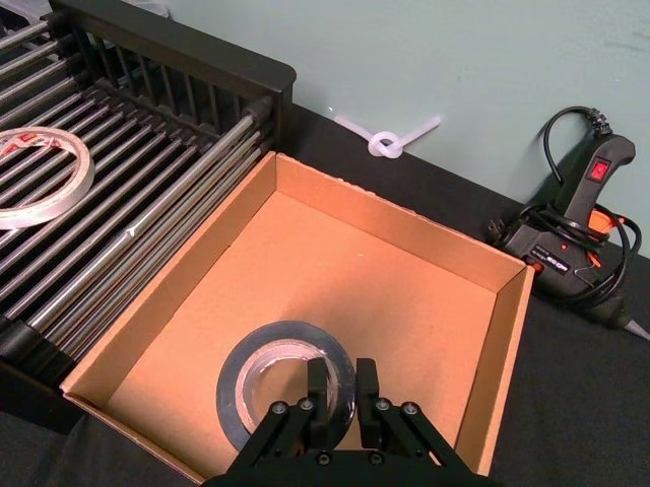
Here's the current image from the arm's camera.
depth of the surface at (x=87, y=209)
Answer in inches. 11.7 inches
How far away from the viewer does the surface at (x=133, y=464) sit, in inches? 8.3 inches
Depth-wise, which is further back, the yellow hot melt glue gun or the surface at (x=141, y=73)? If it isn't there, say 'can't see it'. can't see it
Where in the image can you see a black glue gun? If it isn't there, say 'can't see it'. (x=574, y=245)
